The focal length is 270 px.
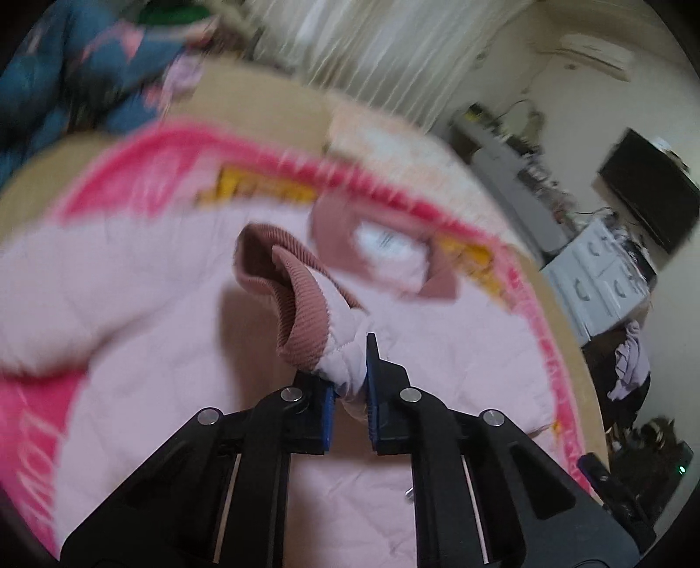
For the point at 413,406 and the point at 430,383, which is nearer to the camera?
the point at 413,406

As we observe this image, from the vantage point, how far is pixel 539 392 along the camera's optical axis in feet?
0.934

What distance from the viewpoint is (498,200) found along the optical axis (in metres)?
1.622

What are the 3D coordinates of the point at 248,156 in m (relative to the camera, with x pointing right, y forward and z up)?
(-0.165, 0.387, 0.200)

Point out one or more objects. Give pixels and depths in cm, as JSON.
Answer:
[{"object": "ribbed cuff", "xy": [302, 315], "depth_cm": 9.6}]

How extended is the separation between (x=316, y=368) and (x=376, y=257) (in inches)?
11.04

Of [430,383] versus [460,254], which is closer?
[430,383]

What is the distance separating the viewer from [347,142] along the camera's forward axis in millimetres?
672

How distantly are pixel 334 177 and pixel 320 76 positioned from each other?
81.75 inches

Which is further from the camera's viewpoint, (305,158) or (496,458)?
(305,158)

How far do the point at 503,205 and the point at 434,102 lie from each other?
1.299 m

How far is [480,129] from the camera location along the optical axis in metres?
1.891

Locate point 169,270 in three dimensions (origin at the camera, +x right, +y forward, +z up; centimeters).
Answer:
(-16.0, 20.0, 0.7)

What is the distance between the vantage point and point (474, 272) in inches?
19.55

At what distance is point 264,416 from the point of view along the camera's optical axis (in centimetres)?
6.5

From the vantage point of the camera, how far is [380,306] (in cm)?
27.6

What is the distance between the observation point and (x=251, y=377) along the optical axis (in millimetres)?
186

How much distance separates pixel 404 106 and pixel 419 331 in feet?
8.396
